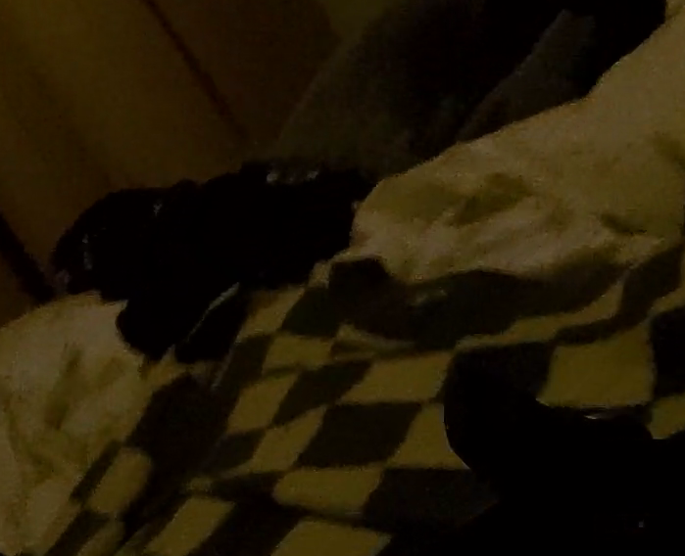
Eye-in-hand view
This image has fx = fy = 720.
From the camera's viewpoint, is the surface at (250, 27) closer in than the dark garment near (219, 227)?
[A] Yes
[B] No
[B] No
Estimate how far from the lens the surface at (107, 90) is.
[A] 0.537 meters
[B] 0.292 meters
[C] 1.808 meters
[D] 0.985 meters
[C] 1.808 meters
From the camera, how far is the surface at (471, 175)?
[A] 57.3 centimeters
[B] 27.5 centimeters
[A] 57.3 centimeters
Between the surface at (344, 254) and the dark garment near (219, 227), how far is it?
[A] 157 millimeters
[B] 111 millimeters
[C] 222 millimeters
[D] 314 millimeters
[C] 222 millimeters
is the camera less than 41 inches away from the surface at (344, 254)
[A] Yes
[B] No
[A] Yes
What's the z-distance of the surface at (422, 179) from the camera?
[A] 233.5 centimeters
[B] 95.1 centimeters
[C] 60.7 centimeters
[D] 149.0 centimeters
[C] 60.7 centimeters
